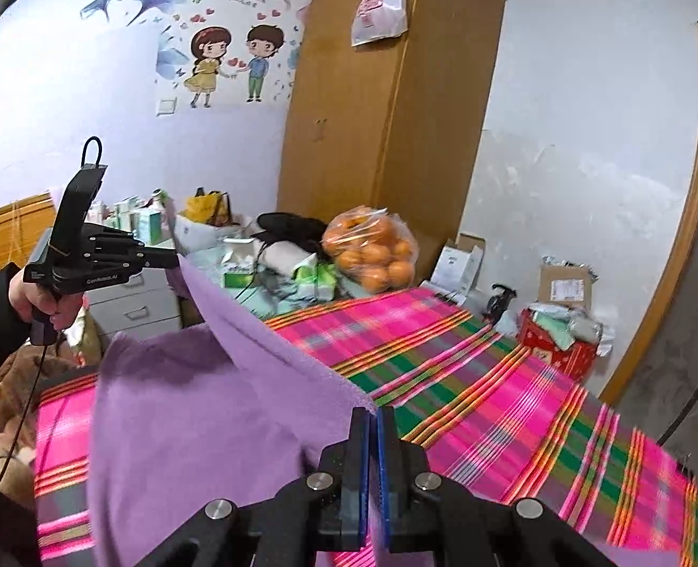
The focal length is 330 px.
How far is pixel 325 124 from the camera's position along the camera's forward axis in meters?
1.316

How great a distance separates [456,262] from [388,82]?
0.826 m

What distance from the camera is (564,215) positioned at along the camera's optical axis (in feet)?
3.548

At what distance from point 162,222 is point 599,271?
5.582 feet

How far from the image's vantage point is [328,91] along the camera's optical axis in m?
1.273

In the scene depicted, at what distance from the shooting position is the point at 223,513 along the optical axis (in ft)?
0.190

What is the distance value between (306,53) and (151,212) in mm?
1097

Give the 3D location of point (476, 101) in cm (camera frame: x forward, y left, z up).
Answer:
(122.3, -54.3, 83.8)

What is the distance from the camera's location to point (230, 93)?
1389 millimetres

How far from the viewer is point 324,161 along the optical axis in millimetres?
1359

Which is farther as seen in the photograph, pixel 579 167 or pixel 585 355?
pixel 579 167

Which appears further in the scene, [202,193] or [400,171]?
[202,193]

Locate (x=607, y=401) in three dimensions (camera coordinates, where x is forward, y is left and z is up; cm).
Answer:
(95.5, -105.6, -44.3)

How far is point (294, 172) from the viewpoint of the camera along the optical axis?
1.593 m

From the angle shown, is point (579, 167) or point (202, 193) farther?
point (202, 193)

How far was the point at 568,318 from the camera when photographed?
92.7cm

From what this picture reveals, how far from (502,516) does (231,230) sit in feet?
5.144

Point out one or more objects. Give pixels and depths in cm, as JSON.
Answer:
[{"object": "wooden wardrobe", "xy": [388, 90], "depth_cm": 100.1}, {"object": "pink plaid sheet", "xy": [483, 382], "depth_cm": 43.3}]
